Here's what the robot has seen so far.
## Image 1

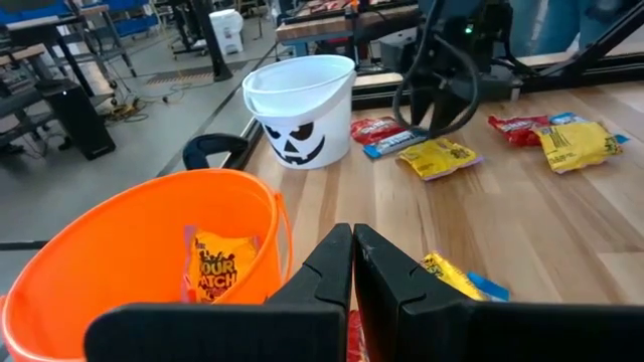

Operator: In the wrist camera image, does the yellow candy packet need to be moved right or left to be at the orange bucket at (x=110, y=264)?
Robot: left
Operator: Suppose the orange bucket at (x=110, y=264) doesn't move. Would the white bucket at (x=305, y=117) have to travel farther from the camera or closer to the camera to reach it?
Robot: closer
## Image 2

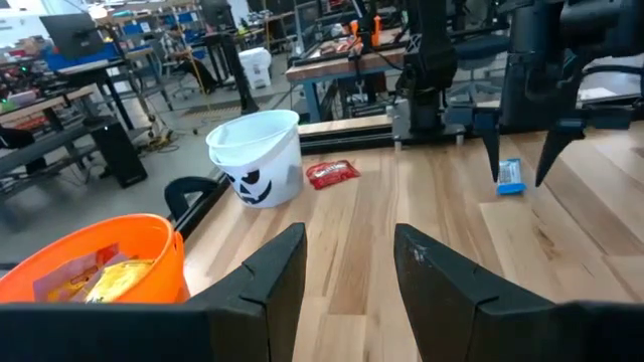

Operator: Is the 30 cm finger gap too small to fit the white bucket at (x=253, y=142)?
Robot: no
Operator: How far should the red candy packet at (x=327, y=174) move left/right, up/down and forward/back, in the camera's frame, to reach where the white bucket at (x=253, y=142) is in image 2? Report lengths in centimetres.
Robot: left: 10.2; up: 4.1; back: 10.5
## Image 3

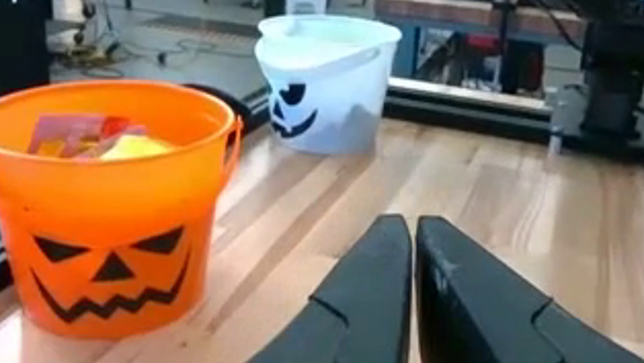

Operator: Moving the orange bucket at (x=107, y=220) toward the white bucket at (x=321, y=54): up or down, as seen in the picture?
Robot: up
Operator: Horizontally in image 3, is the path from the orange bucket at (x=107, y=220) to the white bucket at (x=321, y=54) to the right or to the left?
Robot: right
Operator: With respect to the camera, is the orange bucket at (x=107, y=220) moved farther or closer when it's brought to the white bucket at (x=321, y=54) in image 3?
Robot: farther
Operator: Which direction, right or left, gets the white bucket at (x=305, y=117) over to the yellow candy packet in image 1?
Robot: right
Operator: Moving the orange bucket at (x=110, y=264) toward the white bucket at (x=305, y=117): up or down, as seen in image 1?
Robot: up
